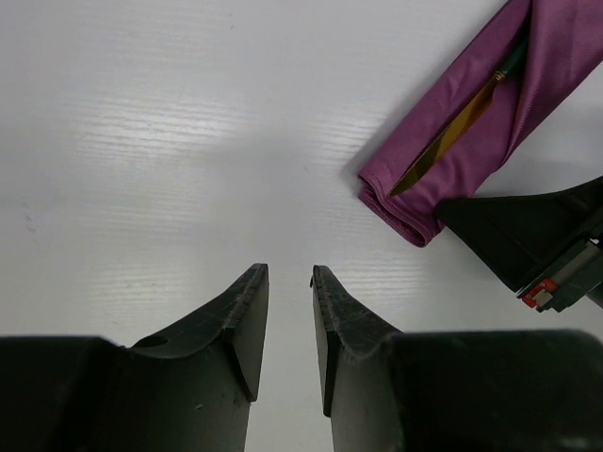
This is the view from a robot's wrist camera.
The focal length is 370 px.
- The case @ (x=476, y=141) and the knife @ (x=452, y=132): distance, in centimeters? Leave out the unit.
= 2.1
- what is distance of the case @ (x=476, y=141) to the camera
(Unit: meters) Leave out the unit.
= 0.266
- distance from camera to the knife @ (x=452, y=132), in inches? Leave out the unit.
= 10.2
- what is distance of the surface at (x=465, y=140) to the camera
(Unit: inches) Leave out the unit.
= 10.4
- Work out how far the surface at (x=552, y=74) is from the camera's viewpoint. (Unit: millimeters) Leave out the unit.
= 256
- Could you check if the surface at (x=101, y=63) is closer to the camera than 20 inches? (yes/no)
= yes
